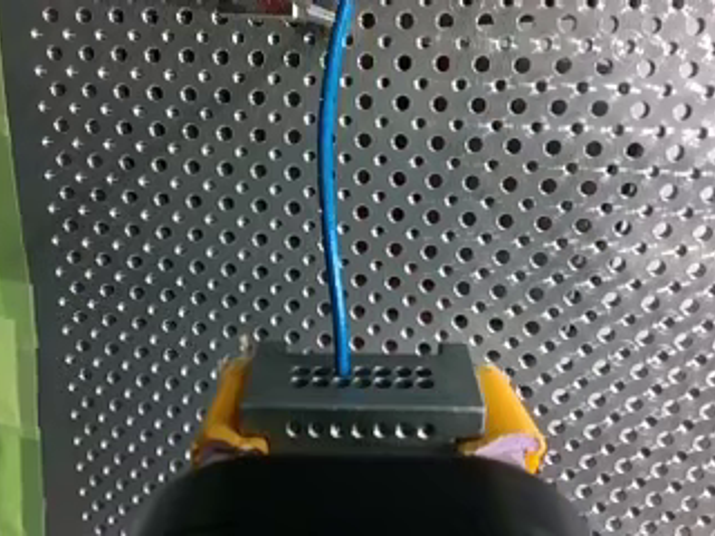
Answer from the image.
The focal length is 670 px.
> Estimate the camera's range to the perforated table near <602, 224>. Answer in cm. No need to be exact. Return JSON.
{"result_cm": 36}
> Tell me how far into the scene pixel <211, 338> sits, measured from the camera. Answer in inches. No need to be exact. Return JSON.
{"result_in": 16}
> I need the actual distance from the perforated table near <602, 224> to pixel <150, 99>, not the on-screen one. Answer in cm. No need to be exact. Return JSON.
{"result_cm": 26}
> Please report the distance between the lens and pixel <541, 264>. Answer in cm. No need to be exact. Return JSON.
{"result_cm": 37}
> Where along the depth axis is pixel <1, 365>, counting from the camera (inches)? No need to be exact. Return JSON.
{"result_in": 18}
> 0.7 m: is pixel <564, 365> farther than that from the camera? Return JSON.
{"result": false}
